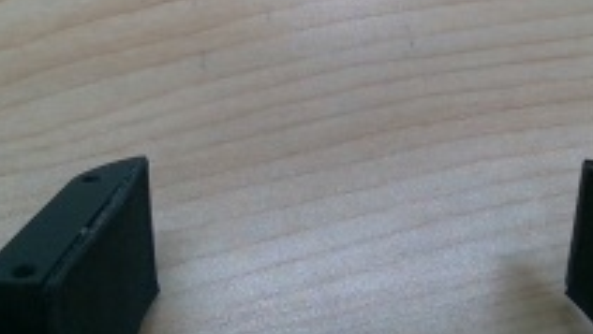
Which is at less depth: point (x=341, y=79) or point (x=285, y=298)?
Point (x=285, y=298).

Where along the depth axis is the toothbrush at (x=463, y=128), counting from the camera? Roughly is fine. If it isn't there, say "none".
none

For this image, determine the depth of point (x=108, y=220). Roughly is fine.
78 mm.

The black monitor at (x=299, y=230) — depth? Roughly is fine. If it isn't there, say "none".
none

